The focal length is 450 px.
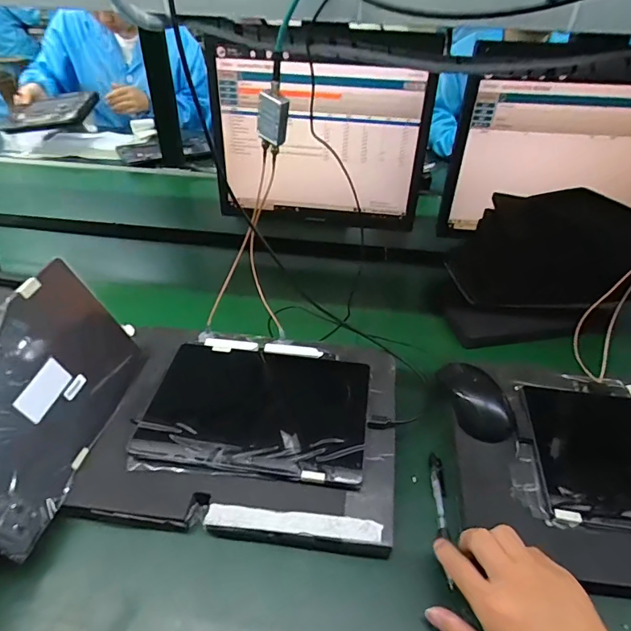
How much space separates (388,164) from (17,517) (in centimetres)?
69.1

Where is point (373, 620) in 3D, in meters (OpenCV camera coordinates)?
(0.051, 0.269, 0.397)

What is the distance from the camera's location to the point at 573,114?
0.730m

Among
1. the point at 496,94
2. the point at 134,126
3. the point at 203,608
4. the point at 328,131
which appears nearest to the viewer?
the point at 203,608

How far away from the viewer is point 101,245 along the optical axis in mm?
1235

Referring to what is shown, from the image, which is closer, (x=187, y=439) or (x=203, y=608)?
(x=203, y=608)

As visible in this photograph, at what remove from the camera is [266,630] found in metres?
0.393

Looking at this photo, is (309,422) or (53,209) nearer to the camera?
(309,422)

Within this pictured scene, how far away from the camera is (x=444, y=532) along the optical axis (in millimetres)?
451

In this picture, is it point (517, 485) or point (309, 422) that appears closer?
point (517, 485)

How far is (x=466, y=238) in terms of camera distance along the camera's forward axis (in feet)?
2.701

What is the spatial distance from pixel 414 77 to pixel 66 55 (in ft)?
4.208

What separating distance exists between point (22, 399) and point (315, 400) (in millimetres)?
428

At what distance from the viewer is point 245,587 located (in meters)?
0.418

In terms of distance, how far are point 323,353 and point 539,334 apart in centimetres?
38.8

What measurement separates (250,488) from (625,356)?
714 millimetres

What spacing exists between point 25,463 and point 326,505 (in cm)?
29.3

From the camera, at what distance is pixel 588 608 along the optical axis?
1.089ft

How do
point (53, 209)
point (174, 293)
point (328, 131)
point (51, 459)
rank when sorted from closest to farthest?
point (51, 459) < point (328, 131) < point (174, 293) < point (53, 209)

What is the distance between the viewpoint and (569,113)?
2.423 feet

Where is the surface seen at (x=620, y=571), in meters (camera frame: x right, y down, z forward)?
(0.273, 0.230, 0.404)

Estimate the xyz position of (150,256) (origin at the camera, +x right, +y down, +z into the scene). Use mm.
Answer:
(-460, -164, 1251)

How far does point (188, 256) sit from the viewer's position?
1252 millimetres
